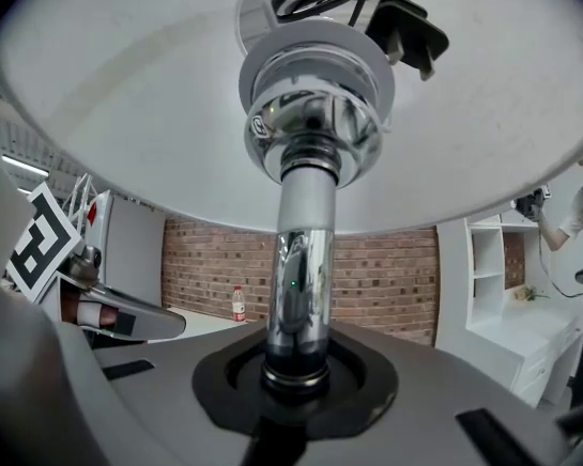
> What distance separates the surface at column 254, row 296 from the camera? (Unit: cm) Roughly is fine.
~103 centimeters.
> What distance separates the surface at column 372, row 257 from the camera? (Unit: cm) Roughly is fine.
~90 centimeters.
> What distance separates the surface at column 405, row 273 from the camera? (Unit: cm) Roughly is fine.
~84 centimeters.
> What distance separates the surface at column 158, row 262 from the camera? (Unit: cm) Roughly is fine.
~118 centimeters.
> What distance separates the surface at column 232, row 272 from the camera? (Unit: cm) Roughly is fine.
~109 centimeters.
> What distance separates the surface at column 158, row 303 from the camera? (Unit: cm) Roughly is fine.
~111 centimeters.
